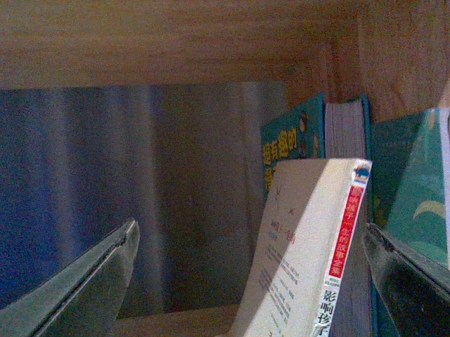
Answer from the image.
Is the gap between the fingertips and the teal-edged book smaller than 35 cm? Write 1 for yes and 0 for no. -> 1
